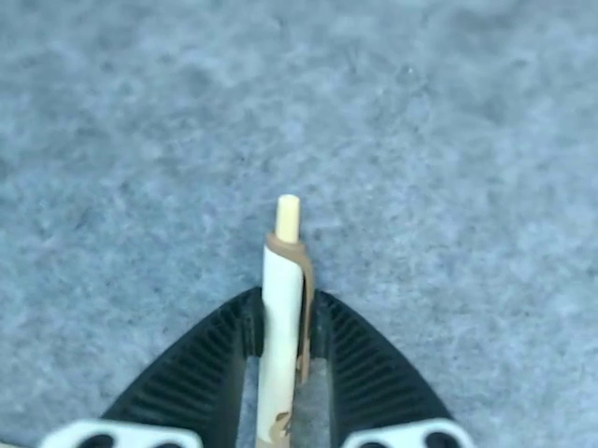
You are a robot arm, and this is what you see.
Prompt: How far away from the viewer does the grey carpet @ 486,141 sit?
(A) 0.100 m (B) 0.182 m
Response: A

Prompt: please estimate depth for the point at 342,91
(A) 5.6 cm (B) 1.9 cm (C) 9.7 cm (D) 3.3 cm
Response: C

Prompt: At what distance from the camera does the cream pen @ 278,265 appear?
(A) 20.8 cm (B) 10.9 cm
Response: B

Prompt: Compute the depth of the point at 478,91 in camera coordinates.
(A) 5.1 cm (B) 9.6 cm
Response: B

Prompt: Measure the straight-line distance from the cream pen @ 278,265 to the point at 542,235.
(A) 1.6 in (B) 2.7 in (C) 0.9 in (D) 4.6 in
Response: B

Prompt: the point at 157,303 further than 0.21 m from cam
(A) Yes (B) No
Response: B

